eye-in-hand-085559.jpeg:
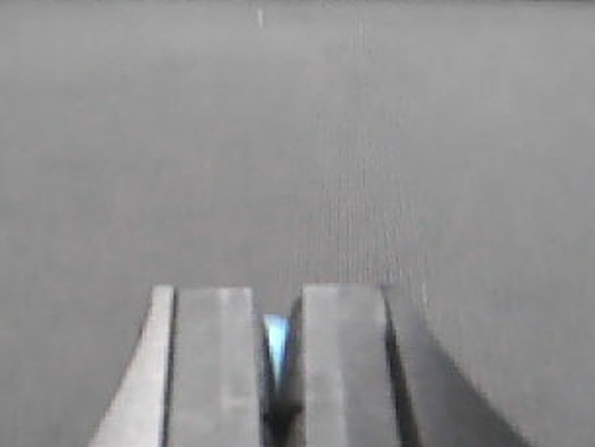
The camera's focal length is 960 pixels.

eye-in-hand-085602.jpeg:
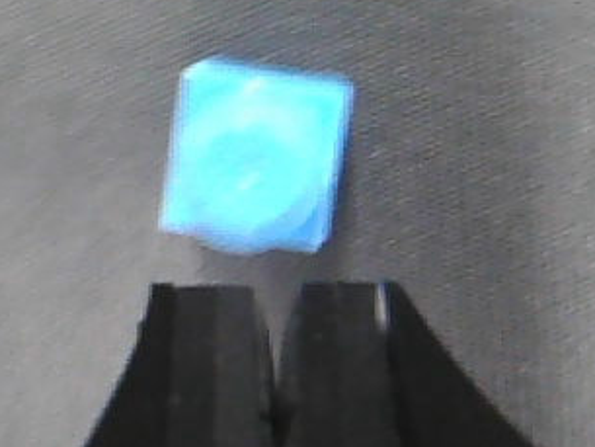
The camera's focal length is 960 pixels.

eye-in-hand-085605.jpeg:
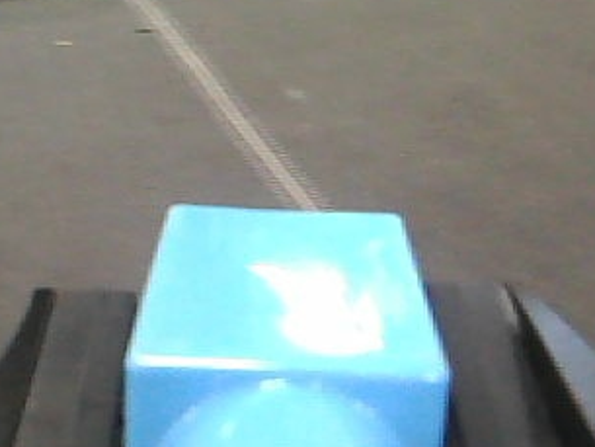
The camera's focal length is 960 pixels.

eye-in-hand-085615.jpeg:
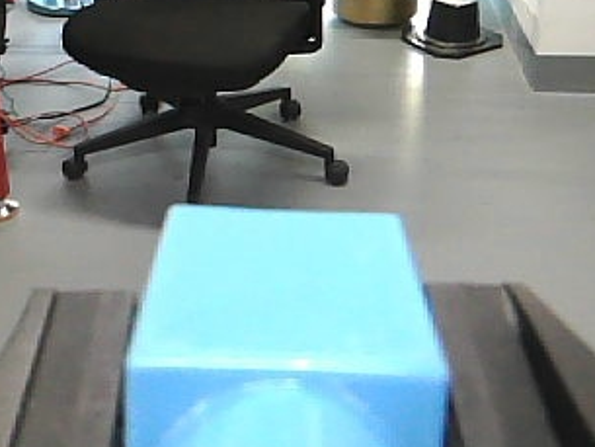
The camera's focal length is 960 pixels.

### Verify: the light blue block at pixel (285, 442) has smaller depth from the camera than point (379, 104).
Yep.

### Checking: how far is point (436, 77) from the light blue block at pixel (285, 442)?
Approximately 2673 millimetres.

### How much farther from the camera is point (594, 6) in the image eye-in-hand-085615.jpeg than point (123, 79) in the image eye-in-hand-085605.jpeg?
1563 millimetres.

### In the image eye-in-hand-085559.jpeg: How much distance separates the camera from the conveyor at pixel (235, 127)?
Approximately 624 millimetres.

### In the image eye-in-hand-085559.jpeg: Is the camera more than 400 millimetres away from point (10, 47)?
Yep.

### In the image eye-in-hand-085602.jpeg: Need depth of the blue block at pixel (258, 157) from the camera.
Approximately 176 millimetres.

